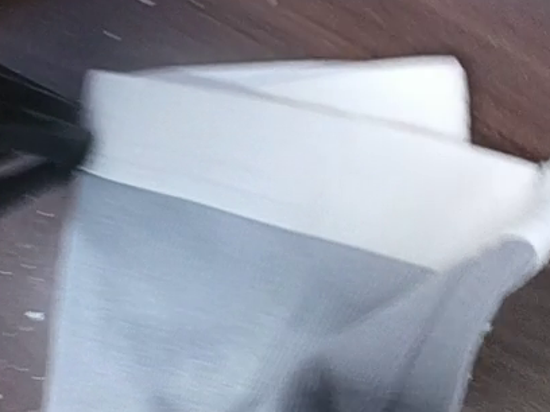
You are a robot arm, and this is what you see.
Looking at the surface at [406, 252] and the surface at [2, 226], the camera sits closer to the surface at [406, 252].
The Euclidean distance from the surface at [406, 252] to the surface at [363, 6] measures 7.8cm.
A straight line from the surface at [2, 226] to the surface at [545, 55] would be 21.2cm long.
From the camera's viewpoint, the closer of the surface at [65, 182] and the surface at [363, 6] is the surface at [363, 6].
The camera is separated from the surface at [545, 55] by 12.3cm.
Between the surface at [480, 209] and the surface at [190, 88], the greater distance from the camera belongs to the surface at [190, 88].
